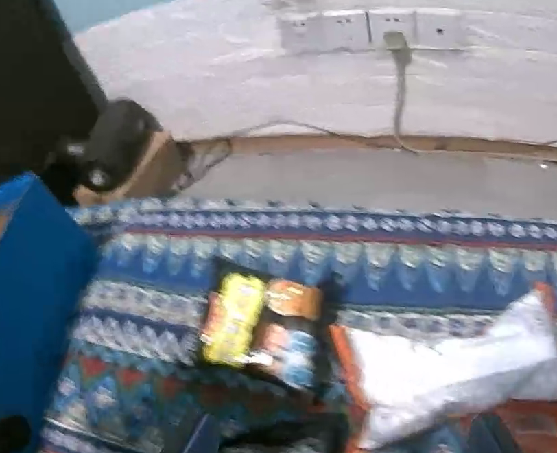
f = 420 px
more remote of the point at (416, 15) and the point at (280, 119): The point at (280, 119)
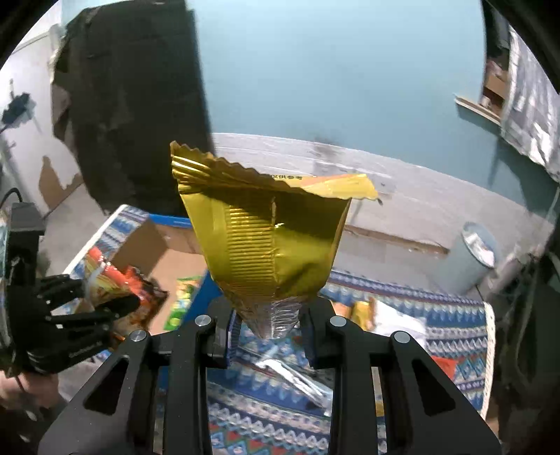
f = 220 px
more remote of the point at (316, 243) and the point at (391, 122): The point at (391, 122)
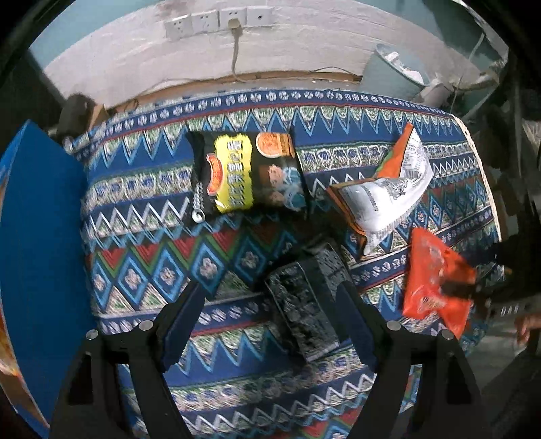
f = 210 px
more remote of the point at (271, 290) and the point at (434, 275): The point at (434, 275)
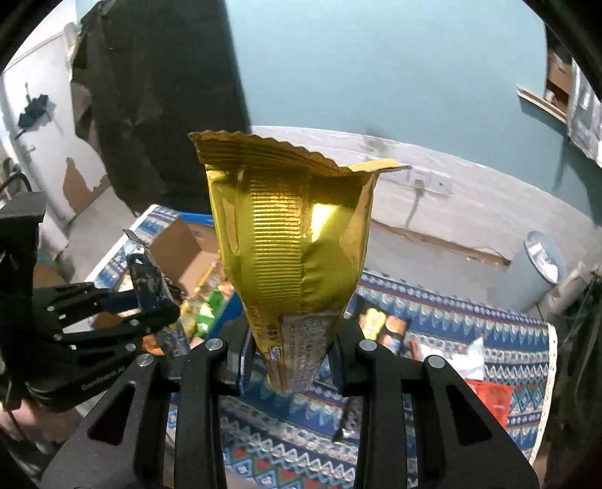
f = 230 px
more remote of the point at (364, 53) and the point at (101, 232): The point at (101, 232)
